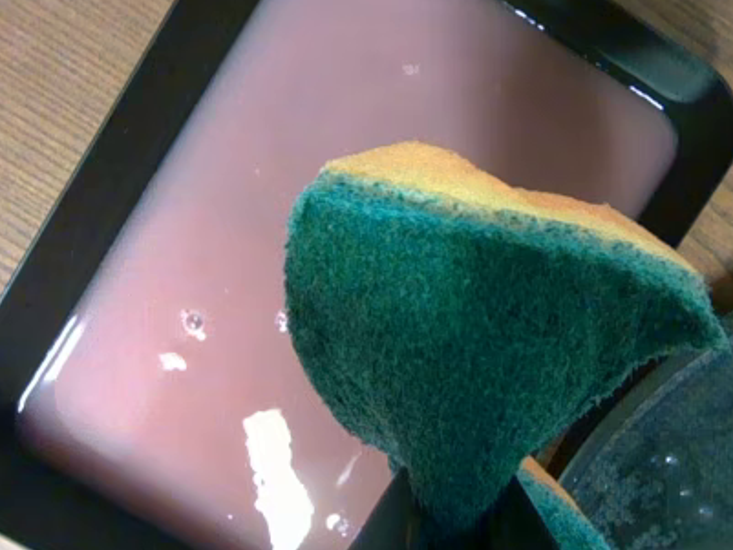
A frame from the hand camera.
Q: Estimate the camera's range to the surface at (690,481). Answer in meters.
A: 0.235 m
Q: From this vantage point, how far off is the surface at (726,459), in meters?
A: 0.233 m
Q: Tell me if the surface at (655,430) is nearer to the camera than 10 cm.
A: nope
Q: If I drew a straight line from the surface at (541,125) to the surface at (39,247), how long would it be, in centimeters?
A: 18.8 cm
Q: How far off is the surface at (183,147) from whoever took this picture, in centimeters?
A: 24.8 cm
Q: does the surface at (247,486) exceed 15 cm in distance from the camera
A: yep
